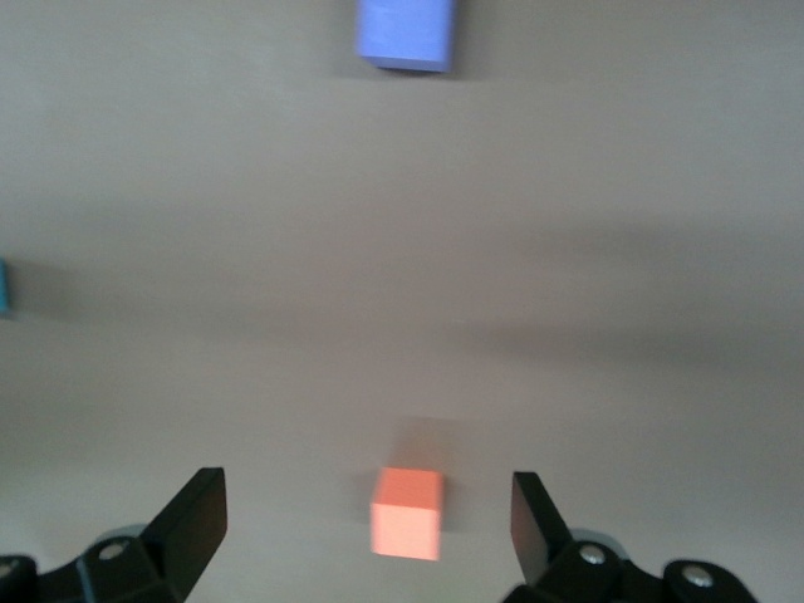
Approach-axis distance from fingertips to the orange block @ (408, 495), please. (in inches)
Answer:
12.0
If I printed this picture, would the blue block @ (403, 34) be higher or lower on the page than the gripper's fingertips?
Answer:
higher
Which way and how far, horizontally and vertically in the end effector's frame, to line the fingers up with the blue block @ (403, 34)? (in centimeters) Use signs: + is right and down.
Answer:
[+1.2, -22.3]
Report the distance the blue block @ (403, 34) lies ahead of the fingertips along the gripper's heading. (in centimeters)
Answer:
19.4
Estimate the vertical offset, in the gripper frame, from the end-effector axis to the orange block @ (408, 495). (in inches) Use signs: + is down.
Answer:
+6.7
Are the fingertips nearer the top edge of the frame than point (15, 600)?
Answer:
yes
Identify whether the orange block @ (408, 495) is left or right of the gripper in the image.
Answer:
right
